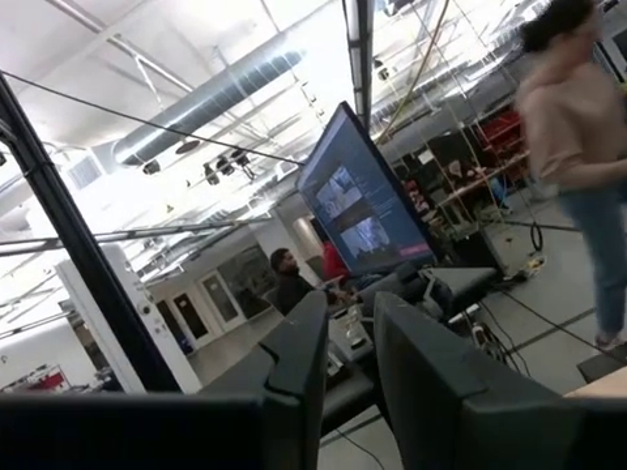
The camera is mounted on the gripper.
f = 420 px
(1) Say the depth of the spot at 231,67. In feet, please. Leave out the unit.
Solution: 11.4
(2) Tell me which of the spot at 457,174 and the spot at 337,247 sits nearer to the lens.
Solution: spot at 337,247
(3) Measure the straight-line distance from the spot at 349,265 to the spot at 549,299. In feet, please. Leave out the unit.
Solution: 7.6
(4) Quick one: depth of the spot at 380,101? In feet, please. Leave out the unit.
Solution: 16.1
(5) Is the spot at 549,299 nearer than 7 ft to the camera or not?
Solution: No.
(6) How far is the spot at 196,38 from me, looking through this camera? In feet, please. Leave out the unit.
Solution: 10.6
